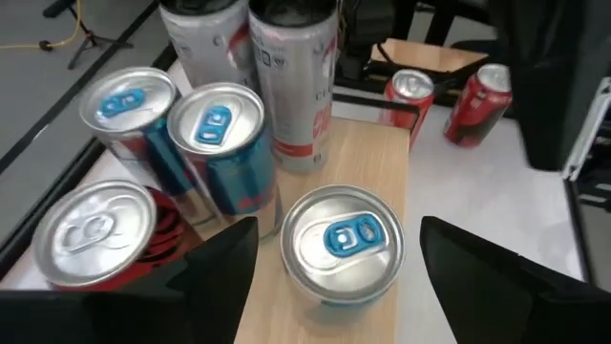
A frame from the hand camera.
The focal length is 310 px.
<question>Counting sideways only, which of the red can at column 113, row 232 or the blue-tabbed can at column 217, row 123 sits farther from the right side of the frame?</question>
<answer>The red can.</answer>
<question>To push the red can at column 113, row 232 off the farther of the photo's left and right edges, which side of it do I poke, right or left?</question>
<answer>Left.</answer>
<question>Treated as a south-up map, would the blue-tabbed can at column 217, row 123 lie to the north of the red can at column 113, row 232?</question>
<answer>No.</answer>
